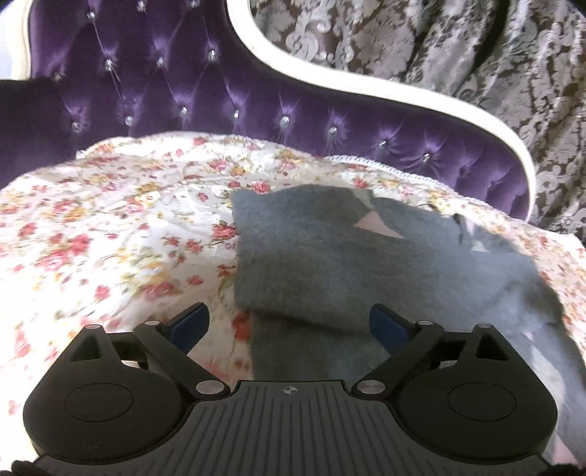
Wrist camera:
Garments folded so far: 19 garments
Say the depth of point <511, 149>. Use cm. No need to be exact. Close to 44 centimetres.
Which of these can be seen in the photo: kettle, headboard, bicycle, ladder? Headboard
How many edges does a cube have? A cube has twelve edges.
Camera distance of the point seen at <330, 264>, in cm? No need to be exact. 21 centimetres.
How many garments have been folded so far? 19 garments
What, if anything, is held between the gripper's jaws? Nothing is clearly held
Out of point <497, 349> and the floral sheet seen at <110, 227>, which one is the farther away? The floral sheet seen at <110, 227>, it's more distant.
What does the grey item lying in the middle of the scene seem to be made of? Soft fabric
